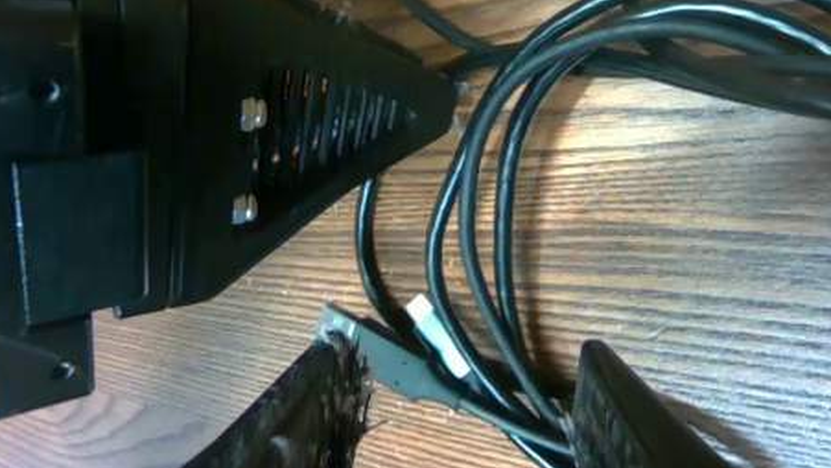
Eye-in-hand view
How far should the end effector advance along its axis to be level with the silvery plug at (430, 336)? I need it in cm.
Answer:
Around 7.1 centimetres
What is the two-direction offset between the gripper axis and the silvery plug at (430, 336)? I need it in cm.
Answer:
Left 1.4 centimetres; down 5.7 centimetres
